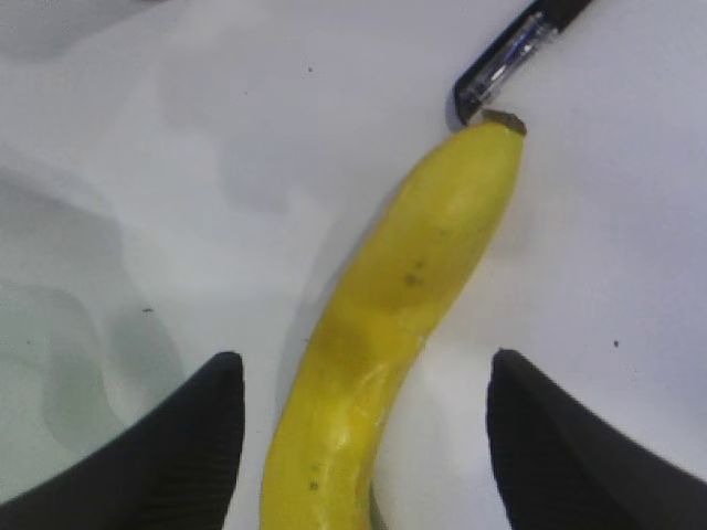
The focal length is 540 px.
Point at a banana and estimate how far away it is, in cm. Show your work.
Location: (398, 320)
Edges: (330, 298), (428, 339)
Apparent span = √((428 − 330)² + (339 − 298)²) = 106 px
Actual span ≈ 3.1 cm
Depth = focal length × actual span ÷ apparent span = 540 × 3.1 ÷ 106 = 15.8 cm
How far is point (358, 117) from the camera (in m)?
0.193
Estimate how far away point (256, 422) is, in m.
0.212
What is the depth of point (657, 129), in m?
0.163
